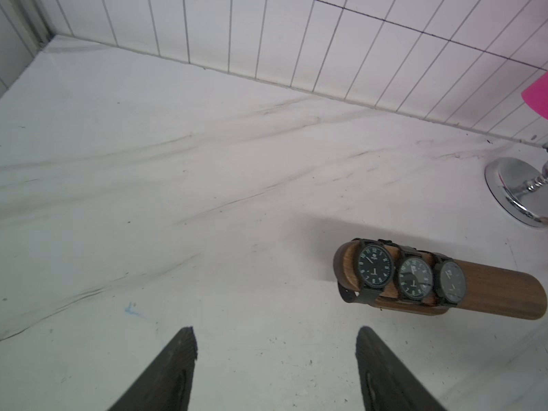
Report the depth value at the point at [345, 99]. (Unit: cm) Roughly 45.7cm.
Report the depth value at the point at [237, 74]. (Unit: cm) Roughly 40.3cm.
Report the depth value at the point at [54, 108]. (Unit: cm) Roughly 28.4cm.
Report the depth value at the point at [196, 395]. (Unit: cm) Roughly 20.3cm.
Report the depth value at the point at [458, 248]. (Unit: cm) Roughly 34.2cm.
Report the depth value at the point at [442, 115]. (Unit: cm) Roughly 49.8cm.
